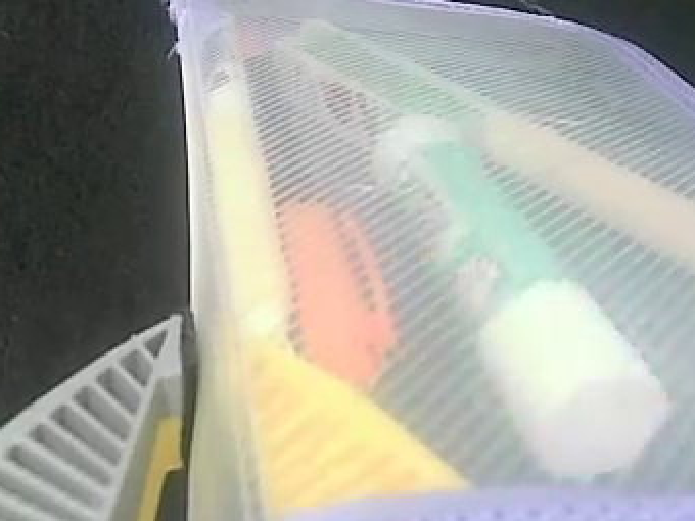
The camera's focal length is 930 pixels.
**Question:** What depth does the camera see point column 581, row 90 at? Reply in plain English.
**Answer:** The estimated depth of point column 581, row 90 from the camera is 238 mm.

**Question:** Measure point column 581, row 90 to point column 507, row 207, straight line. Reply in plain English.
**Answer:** As the crow flies, point column 581, row 90 to point column 507, row 207 is 59 mm.

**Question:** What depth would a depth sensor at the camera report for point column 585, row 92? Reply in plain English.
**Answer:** The estimated depth of point column 585, row 92 from the camera is 238 mm.

